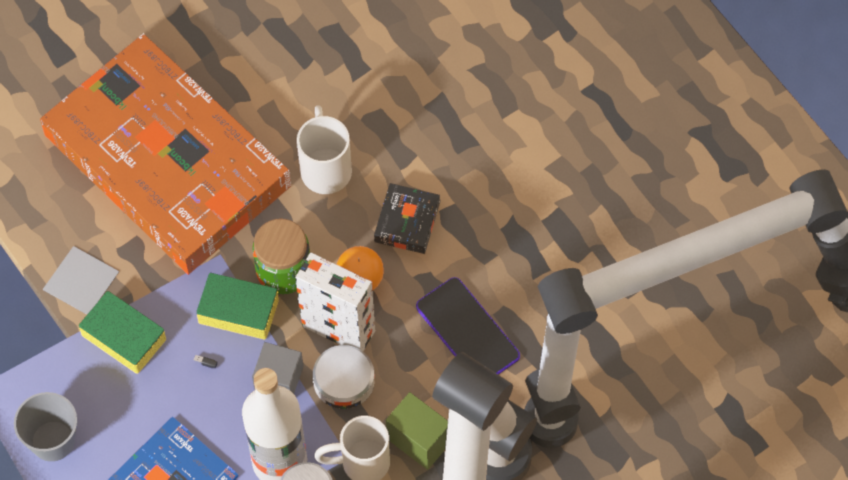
(1) Does point (278, 477) sit beyond the 200 centimeters mark from the camera? (Y/N)
Solution: Y.
(2) In this picture, how far from the camera is the cup at (46, 425)?
Solution: 383 centimeters.
(3) What's the distance to the box at (166, 153) from the camera position?
Solution: 395 centimeters.
(4) Say the depth of point (28, 82).
Solution: 406 centimeters.
(5) i need the depth for the mug at (360, 449)
Solution: 381 centimeters.
(6) How far does the camera sit from point (348, 309)?
Solution: 374 centimeters.
